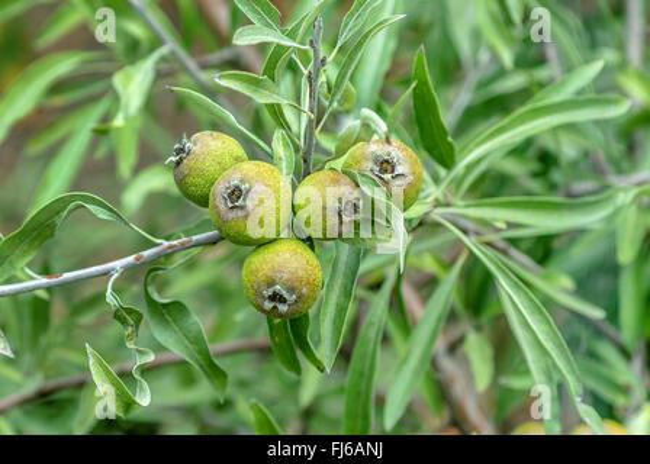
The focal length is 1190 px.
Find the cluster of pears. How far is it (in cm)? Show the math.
Position in the image: (274, 206)
Edges: (190, 200), (417, 197)
Size in pixels = √((417 - 190)² + (200 - 197)²) = 227 px
Real size ≈ 6.4 cm
Distance = focal length · real size / size in pixels = 1190 · 6.4 / 227 = 33.6 cm
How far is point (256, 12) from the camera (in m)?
0.351
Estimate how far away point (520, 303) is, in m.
0.409
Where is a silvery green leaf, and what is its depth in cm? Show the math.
Position in the image: (263, 36)
Edges: (235, 34), (308, 47)
Size in pixels = √((308 - 235)² + (47 - 34)²) = 74 px
Real size ≈ 2.1 cm
Distance = focal length · real size / size in pixels = 1190 · 2.1 / 74 = 33.8 cm
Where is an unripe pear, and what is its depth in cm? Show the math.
Position in the image: (251, 203)
Edges: (229, 239), (273, 167)
Size in pixels = √((273 - 229)² + (239 - 167)²) = 84 px
Real size ≈ 2.3 cm
Distance = focal length · real size / size in pixels = 1190 · 2.3 / 84 = 32.6 cm
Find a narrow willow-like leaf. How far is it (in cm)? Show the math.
Position in the image: (547, 209)
Edges: (440, 212), (636, 196)
Size in pixels = √((636 - 440)² + (212 - 196)²) = 197 px
Real size ≈ 7.3 cm
Distance = focal length · real size / size in pixels = 1190 · 7.3 / 197 = 44.1 cm
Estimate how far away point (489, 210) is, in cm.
43.4
